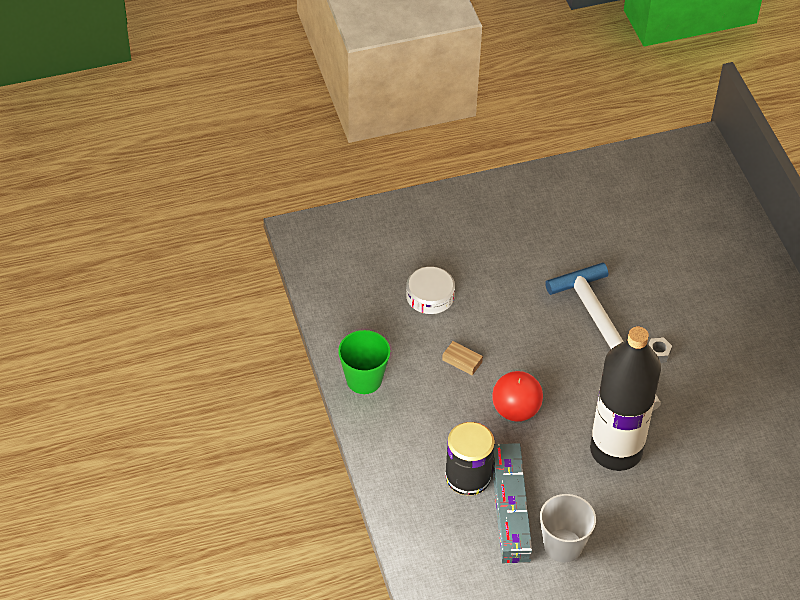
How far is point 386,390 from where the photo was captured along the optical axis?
10.406ft

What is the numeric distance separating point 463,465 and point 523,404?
0.568 feet

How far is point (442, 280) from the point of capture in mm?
3276

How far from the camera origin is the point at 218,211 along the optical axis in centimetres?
423.7

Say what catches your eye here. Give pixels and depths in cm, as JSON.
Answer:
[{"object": "cup", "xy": [566, 526], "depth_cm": 299.9}, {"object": "hammer", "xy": [590, 301], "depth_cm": 326.7}]

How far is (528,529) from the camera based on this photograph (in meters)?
2.963

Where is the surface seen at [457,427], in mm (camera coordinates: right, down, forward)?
(91, 203, 2994)

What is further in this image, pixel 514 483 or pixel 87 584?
pixel 87 584

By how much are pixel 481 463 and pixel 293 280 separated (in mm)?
550

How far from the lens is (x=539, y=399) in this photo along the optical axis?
3099 millimetres

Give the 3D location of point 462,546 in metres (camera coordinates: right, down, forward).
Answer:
(0.099, 0.391, 2.986)

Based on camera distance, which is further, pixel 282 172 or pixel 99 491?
pixel 282 172

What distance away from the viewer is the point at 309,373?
13.002ft

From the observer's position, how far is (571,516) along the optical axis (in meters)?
2.980

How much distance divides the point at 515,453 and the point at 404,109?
1469 mm

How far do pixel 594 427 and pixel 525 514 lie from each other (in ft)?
0.623

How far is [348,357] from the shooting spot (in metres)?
3.167
